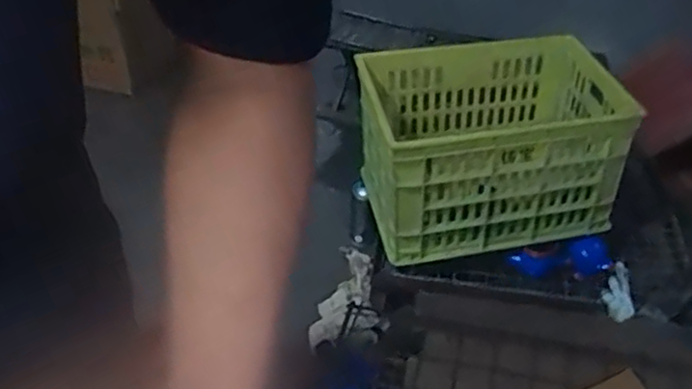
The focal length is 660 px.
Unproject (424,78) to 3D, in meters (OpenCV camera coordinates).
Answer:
(0.171, -0.251, 1.420)

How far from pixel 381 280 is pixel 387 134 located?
1.226 ft

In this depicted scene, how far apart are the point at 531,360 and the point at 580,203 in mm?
593

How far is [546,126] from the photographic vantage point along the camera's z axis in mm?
1185

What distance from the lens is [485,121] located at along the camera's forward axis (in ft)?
4.882

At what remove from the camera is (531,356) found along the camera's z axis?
0.781 meters

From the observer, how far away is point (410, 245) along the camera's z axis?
50.09 inches

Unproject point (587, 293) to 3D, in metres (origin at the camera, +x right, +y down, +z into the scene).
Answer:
(0.499, 0.206, 1.321)

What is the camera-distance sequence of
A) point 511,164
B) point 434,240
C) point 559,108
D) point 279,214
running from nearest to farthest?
point 279,214, point 511,164, point 434,240, point 559,108

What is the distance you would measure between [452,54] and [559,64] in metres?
0.239

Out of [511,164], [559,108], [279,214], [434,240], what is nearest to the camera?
[279,214]

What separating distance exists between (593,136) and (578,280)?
1.016 ft

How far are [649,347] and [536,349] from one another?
0.481 feet

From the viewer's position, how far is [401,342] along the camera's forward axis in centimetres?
132.1

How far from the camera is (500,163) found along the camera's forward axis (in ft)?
3.868

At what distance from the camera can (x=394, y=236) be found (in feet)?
4.219

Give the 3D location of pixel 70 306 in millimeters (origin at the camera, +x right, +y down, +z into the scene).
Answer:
(-189, 78, 492)

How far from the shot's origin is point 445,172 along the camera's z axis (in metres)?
1.207

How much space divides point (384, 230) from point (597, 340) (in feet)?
1.920

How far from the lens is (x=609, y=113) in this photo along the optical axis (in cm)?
122.2

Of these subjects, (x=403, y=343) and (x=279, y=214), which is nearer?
(x=279, y=214)

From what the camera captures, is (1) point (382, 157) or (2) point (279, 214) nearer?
(2) point (279, 214)

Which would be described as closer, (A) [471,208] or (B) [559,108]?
(A) [471,208]
